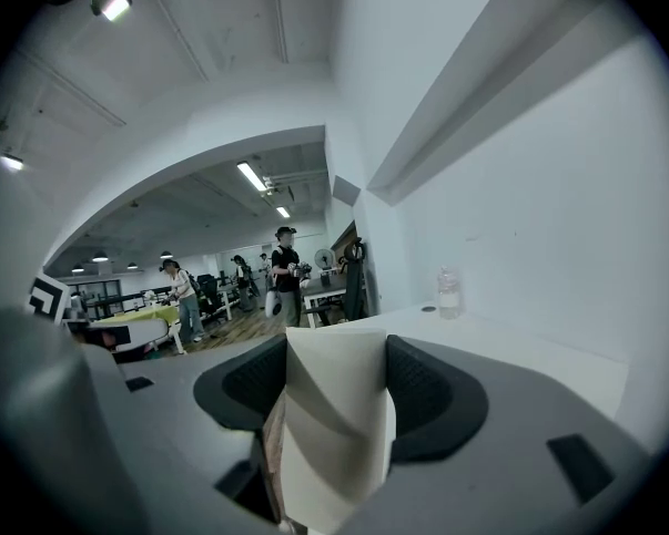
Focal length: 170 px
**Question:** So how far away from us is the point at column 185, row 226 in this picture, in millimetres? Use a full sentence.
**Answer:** In camera coordinates, the point at column 185, row 226 has a depth of 4267 millimetres.

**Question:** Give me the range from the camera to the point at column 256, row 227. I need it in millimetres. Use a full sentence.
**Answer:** The point at column 256, row 227 lies at roughly 4700 millimetres from the camera.

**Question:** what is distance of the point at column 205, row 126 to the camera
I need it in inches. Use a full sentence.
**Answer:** The z-distance from the camera to the point at column 205, row 126 is 39.4 inches.

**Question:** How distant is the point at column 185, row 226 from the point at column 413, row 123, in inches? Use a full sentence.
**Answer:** The distance from the point at column 413, row 123 to the point at column 185, row 226 is 250.5 inches.

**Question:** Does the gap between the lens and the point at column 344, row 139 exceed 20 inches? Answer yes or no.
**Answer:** yes

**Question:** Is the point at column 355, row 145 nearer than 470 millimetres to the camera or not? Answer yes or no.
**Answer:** no

